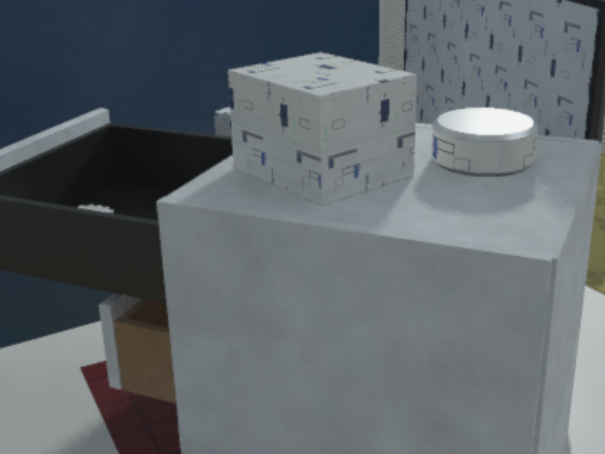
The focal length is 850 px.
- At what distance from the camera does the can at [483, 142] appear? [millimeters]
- approximately 659 mm
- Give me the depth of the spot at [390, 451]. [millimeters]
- approximately 638 mm
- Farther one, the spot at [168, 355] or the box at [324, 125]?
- the spot at [168, 355]
